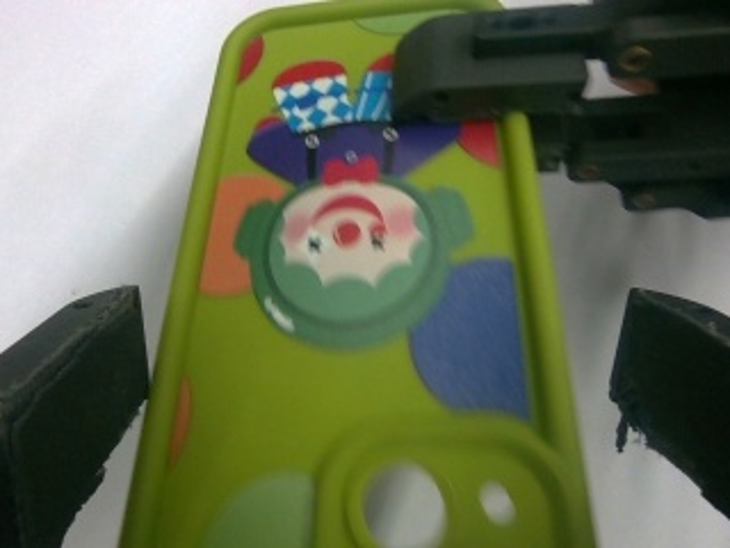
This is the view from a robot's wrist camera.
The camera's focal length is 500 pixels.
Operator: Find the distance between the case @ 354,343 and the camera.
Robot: 4.0 in
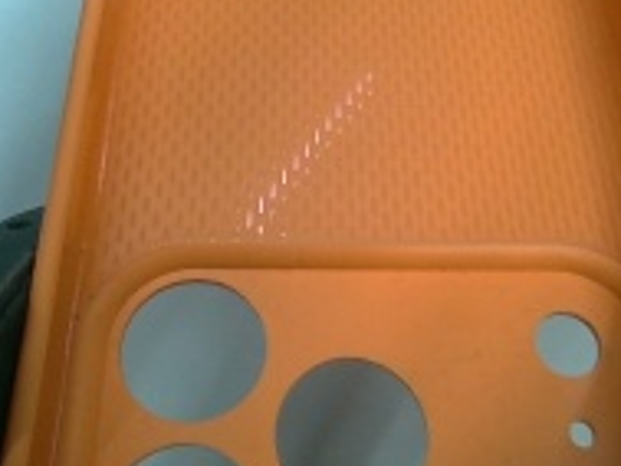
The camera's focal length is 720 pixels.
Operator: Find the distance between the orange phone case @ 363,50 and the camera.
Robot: 3.9 in
